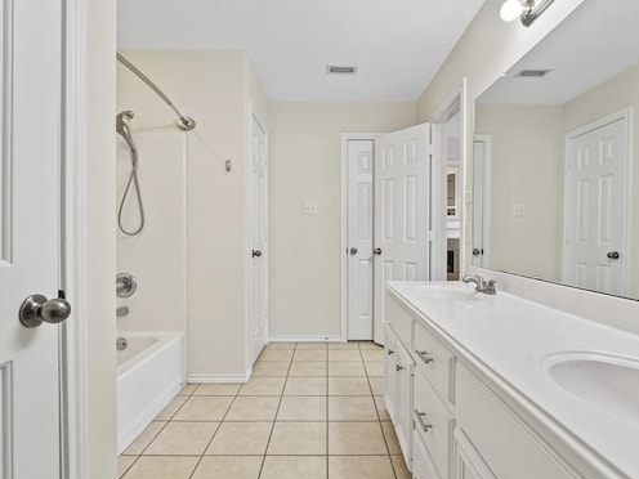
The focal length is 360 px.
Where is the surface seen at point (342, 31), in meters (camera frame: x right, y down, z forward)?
(0.15, -1.36, 2.35)

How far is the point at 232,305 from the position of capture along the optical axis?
264 centimetres

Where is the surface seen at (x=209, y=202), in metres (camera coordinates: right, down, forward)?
(-0.80, -0.27, 2.64)

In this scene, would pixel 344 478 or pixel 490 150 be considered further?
pixel 490 150

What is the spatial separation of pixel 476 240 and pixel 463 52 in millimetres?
1272

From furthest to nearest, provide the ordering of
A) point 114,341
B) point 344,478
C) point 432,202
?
point 432,202 → point 344,478 → point 114,341

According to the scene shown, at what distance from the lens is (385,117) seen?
11.7ft

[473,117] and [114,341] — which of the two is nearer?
[114,341]

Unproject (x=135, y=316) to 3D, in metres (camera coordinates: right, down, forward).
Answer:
(-1.32, 0.55, 2.60)

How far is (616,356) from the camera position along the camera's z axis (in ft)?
2.59

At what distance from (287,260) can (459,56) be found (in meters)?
2.27

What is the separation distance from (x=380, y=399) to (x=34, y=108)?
7.51 ft

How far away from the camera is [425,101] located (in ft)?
10.6

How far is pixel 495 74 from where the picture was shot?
1870 mm

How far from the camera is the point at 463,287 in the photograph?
1.95 metres

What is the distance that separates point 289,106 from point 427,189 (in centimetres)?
163

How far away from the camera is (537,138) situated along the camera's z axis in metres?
1.48

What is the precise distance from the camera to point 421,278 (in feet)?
9.74

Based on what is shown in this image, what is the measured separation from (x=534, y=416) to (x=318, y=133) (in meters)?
3.33

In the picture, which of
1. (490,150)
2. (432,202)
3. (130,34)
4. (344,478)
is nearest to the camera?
(344,478)

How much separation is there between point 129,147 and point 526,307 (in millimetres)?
2622

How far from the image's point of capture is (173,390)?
7.99ft

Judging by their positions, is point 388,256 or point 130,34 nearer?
point 130,34
